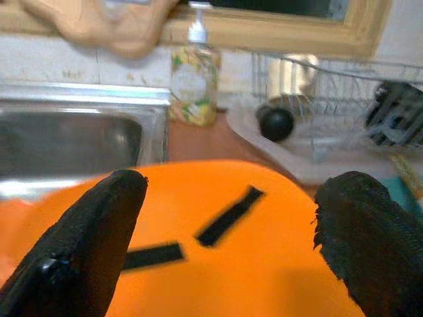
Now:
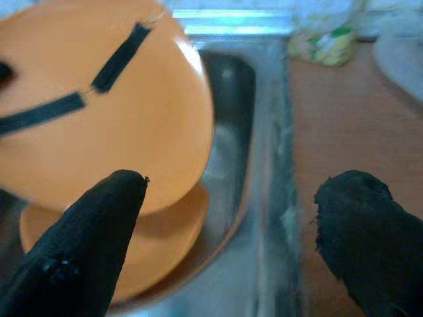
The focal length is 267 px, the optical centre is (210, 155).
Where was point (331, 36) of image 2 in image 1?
[197, 106]
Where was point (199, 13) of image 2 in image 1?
[95, 85]
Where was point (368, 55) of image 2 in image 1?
[223, 120]
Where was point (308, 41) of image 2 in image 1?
[182, 109]
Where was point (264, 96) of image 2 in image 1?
[149, 145]
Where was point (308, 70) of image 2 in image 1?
[183, 129]
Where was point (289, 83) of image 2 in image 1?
[169, 137]
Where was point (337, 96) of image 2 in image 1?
[203, 145]
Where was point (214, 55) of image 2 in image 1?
[109, 118]
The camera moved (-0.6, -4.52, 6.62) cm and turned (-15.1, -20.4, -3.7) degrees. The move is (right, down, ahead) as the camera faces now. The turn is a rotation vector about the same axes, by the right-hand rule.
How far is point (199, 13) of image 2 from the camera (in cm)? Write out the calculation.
Match in image 1: (95, 85)
Lens distortion: small
Without the rotation = (95, 85) rotated by (15.1, 20.4, 3.7) degrees = (197, 7)
Disparity in y = 7 - 13 = -6 px, too small to triangulate
Estimated depth ≈ 42.3 cm
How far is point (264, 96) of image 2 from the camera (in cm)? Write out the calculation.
Match in image 1: (149, 145)
Lens distortion: small
Without the rotation = (149, 145) rotated by (15.1, 20.4, 3.7) degrees = (248, 71)
Disparity in y = 71 - 96 = -25 px
Pixels from centre = 71 - 155 = -84 px
Depth = (focal length * move down - pixels from centre * move ahead) / disparity = (267 * (-4.52) - (-84) * 6.62) / (-25) = (-1206.84 - (-556.08)) / (-25) = -650.76 / (-25) = 26.0 cm
